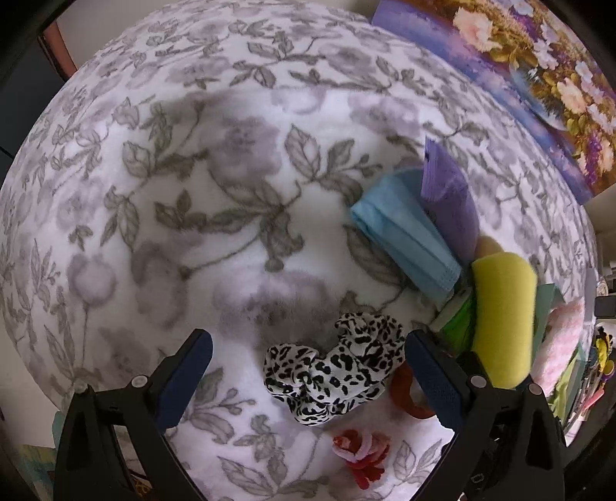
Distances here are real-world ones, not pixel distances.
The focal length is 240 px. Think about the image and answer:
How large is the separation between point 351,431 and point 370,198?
0.166 m

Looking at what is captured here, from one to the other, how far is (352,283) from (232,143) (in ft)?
0.453

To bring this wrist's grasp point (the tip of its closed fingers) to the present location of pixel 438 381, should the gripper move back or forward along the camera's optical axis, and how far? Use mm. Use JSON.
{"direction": "back", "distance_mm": 58}

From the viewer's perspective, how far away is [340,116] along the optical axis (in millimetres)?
175

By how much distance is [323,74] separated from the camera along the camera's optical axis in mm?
184

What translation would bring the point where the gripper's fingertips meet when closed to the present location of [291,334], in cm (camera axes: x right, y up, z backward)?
(-1.0, -1.0, -1.7)

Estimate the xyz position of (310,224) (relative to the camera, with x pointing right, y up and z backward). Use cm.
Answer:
(0.2, 2.7, -15.9)

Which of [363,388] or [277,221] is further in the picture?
[277,221]

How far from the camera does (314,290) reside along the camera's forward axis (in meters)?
0.153

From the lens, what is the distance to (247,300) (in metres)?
0.147

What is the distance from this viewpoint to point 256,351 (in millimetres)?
144

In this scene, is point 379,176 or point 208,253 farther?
point 379,176

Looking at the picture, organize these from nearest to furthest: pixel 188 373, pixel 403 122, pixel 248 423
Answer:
pixel 188 373, pixel 248 423, pixel 403 122

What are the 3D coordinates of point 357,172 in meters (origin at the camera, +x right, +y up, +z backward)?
(0.038, 0.071, -0.170)

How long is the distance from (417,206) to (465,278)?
7.2 cm

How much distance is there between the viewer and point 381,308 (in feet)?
0.515

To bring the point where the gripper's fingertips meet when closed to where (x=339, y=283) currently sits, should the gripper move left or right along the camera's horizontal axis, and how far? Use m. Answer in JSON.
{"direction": "right", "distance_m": 0.022}

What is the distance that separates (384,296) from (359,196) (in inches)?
2.93

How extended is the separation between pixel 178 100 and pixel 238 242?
5.72 inches

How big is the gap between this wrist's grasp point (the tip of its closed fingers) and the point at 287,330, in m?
0.022

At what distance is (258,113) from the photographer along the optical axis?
0.541ft

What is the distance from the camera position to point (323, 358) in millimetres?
116

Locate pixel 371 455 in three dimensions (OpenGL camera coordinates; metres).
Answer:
(0.045, -0.134, -0.122)

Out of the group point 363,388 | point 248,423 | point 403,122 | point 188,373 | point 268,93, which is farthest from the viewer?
point 403,122

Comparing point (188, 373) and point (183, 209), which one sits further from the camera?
point (183, 209)

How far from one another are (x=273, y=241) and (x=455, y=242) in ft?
0.421

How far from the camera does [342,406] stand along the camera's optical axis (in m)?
0.120
